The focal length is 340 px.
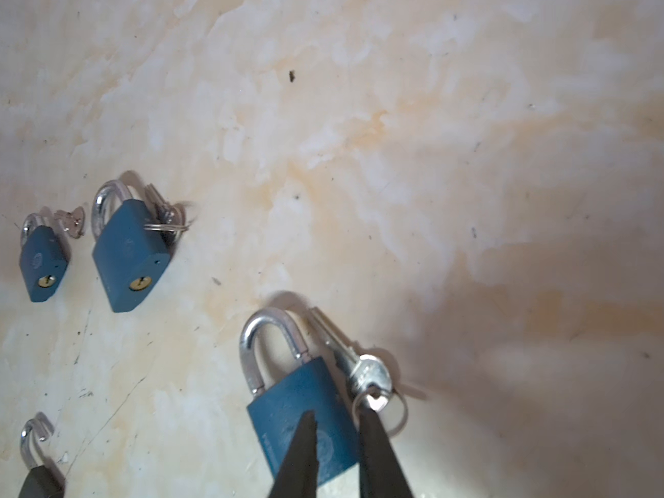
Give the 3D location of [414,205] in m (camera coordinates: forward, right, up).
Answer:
(0.119, 0.029, 0.014)

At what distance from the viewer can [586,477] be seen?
3.61 inches

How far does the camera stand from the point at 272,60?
15.7cm

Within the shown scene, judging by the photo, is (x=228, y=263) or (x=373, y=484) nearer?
(x=373, y=484)

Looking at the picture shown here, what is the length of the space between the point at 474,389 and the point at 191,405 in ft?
0.431

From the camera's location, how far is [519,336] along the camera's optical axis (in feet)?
0.332

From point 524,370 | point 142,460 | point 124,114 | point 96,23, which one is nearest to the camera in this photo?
point 524,370

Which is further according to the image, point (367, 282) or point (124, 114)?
point (124, 114)

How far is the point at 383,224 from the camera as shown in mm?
125

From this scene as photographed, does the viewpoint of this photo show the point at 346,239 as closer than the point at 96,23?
Yes

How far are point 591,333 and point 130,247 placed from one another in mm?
194

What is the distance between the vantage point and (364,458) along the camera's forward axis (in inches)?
2.96

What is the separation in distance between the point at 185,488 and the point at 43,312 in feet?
0.586

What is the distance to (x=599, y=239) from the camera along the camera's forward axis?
93 millimetres

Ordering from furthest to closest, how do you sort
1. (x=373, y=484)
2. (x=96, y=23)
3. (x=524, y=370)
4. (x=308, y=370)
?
(x=96, y=23) → (x=308, y=370) → (x=524, y=370) → (x=373, y=484)

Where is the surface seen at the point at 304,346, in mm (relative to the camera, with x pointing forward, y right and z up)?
(130, -10, -34)

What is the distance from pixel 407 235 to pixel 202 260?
0.343ft

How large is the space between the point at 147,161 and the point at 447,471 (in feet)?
0.673

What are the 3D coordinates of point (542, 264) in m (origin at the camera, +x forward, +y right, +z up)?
(0.099, 0.061, -0.004)

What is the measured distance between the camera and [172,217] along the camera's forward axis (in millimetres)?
182

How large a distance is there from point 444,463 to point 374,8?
0.154 m

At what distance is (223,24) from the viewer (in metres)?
0.176

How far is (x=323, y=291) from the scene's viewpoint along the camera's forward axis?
0.135m
